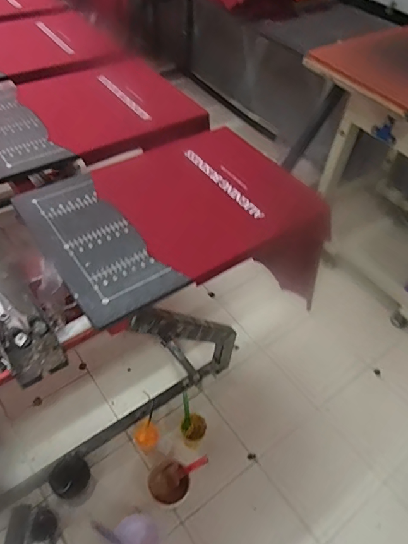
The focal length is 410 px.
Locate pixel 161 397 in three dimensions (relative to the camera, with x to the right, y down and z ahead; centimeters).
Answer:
(-14.3, 41.9, 137.1)

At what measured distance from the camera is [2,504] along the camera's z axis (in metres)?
1.176

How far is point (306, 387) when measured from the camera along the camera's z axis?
150.7 centimetres

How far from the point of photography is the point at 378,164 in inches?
77.08

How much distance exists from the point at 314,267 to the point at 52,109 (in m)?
0.901

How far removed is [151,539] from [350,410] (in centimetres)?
77.6

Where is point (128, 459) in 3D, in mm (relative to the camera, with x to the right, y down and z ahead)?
(-237, 588, 1287)

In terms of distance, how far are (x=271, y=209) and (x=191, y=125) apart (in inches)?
13.88

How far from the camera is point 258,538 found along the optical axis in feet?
3.871

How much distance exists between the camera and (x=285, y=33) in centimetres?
160.8

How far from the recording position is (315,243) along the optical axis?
99.1cm

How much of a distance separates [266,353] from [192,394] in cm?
33.9

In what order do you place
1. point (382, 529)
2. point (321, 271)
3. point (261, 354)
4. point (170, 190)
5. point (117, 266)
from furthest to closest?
point (321, 271) → point (261, 354) → point (382, 529) → point (170, 190) → point (117, 266)

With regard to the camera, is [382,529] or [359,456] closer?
[382,529]

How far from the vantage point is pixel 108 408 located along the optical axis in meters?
1.358

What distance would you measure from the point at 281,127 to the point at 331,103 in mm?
755

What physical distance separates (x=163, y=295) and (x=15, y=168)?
0.498 m

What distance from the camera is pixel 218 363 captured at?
1.450 m

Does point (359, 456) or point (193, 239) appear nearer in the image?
point (193, 239)

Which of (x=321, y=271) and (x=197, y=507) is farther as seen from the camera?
(x=321, y=271)

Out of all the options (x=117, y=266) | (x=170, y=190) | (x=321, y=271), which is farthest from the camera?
(x=321, y=271)

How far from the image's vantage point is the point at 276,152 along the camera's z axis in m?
2.498

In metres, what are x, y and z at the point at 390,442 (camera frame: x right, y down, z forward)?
(0.624, 0.569, 1.370)
